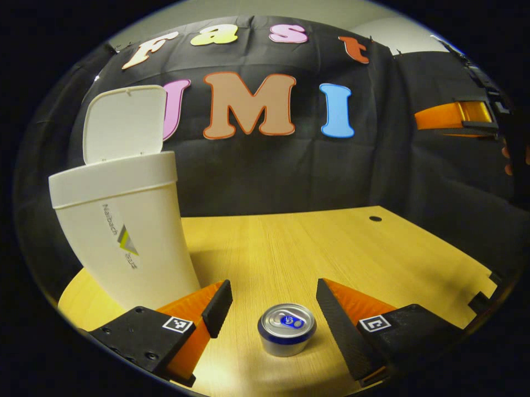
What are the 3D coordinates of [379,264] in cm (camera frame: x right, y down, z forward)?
(25.9, 17.4, 31.1)

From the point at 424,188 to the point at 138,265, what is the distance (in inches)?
33.33

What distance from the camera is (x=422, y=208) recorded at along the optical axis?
1.594 feet

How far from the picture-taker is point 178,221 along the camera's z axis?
214 mm

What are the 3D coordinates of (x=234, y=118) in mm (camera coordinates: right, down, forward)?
(-111, -318, 546)

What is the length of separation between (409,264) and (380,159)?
18.60 inches

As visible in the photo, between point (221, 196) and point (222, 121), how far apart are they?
0.313 m

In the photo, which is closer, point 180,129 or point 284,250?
point 284,250

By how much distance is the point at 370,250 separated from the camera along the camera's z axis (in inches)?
14.70

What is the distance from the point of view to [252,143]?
1.936 ft

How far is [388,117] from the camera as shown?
492mm

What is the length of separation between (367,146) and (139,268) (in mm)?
776

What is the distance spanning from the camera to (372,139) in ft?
1.831

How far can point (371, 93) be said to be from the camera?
1.572 ft

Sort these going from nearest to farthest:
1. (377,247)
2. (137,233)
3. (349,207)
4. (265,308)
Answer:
1. (137,233)
2. (265,308)
3. (377,247)
4. (349,207)

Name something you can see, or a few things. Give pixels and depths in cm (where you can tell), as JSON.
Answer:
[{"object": "silver pop can", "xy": [287, 328]}, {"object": "wooden desktop", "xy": [308, 247], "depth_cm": 42.7}, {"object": "white garbage bin", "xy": [129, 231], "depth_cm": 15.7}]

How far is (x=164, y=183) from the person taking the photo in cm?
17.8
